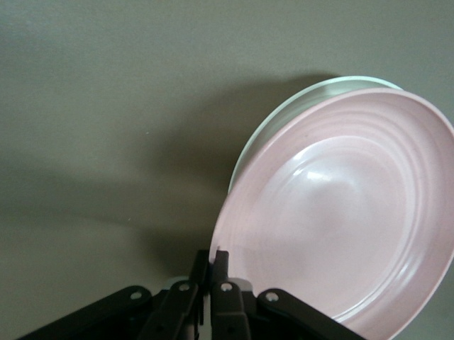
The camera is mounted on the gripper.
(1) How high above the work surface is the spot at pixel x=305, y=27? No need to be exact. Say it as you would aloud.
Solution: zero millimetres
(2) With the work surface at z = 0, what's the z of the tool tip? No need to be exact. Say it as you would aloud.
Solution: sixty-six millimetres
